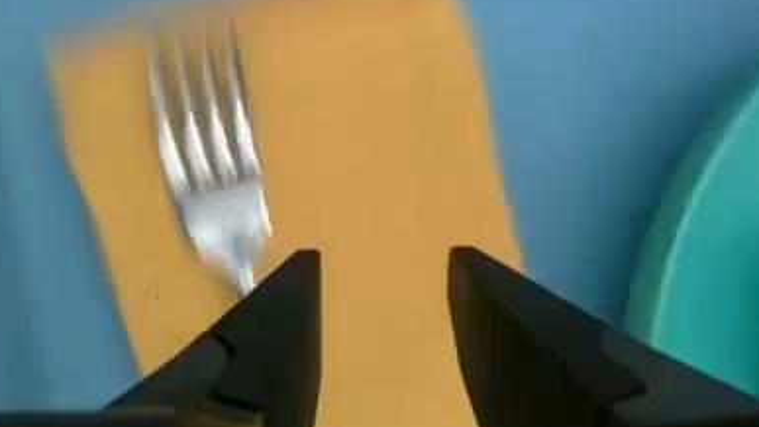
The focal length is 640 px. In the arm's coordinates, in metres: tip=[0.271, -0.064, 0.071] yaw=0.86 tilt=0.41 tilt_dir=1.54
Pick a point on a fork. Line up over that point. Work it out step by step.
Fork: at (208, 171)
Where the gripper would land: (270, 199)
Gap right in the picture ≈ -0.018 m
Gap up in the picture ≈ 0.008 m
Picture right, in the arm's axes = (cos(yaw), sin(yaw)) = (cos(0.86), sin(0.86)) = (0.652, 0.758)
Picture up, in the arm's axes = (-sin(yaw), cos(yaw)) = (-0.758, 0.652)
Move = gap right × picture right + gap up × picture up = -0.018 × (0.652, 0.758) + 0.008 × (-0.758, 0.652) = (-0.018, -0.008) m
Goal = tip + move = (0.271, -0.064) + (-0.018, -0.008) = (0.253, -0.072) m
Distance to move = √((-0.018)² + (-0.008)²) = 0.01970 m
Lined up already (within 0.02 m)? 0.01970 < 0.02, so yes
